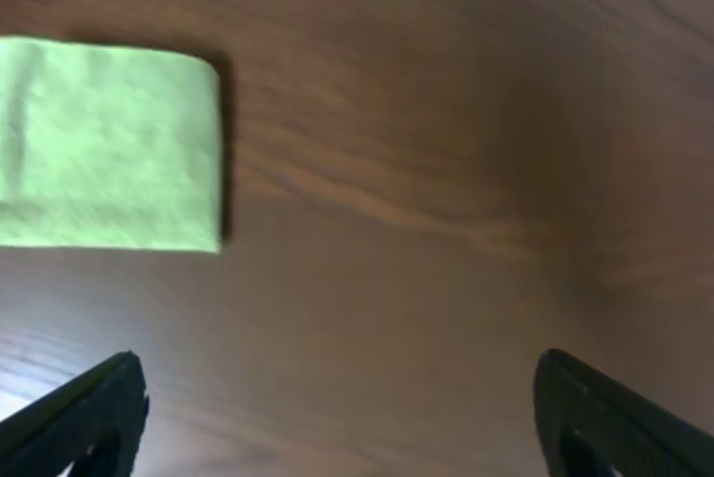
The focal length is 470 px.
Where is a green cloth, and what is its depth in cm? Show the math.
Position in the image: (92, 118)
Edges: (86, 245), (92, 46)
Size in pixels = sqrt((92 - 86)**2 + (245 - 46)**2) = 199 px
Actual size ~ 12.1 cm
Depth = focal length * actual size / size in pixels = 470 * 12.1 / 199 = 28.6 cm
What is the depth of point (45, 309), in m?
0.312
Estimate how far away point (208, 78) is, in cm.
30.8
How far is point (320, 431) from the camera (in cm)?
33.7
